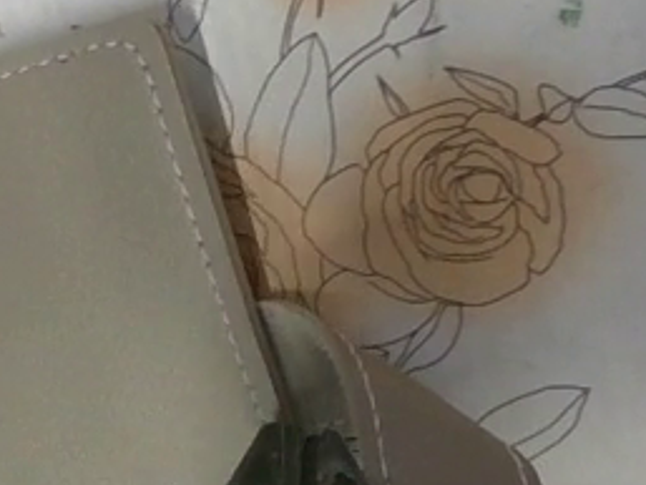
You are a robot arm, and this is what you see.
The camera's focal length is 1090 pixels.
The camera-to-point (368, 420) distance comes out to 14.4 cm.
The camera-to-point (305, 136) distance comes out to 14.3 cm.
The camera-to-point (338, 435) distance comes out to 13.8 cm.
